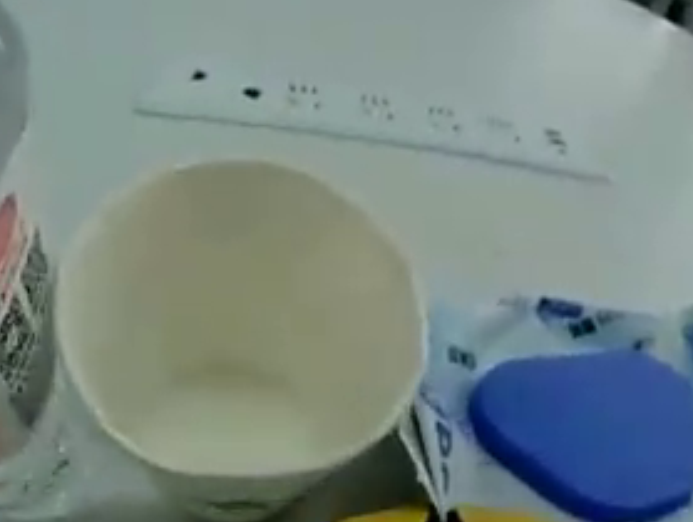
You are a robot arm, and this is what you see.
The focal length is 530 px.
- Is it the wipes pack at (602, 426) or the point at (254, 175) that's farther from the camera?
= wipes pack at (602, 426)
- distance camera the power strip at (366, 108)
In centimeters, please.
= 30.5
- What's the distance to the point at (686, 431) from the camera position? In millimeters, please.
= 167
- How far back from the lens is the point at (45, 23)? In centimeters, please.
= 30.3
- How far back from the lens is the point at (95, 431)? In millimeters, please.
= 157
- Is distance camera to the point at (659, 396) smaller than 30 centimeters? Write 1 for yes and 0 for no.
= 1
